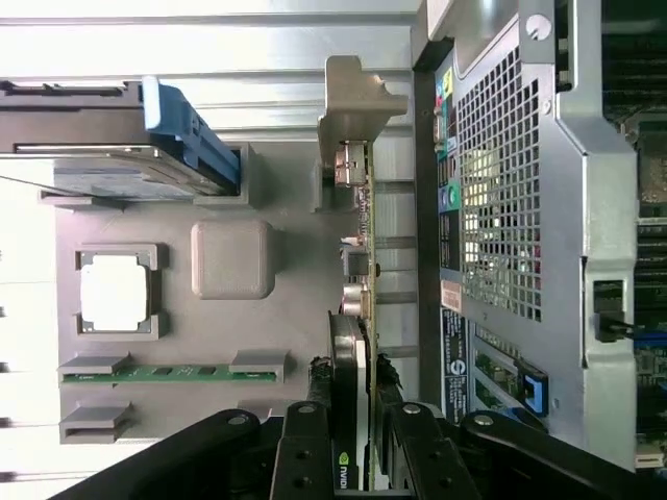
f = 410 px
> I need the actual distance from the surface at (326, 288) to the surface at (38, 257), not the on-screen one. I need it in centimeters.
20.7 centimeters
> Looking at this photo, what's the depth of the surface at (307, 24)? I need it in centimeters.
28.9 centimeters
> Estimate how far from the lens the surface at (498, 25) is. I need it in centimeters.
19.3 centimeters
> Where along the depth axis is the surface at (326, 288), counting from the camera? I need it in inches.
11.6 inches
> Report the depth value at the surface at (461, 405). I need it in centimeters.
28.3 centimeters
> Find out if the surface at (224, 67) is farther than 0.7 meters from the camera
Nope
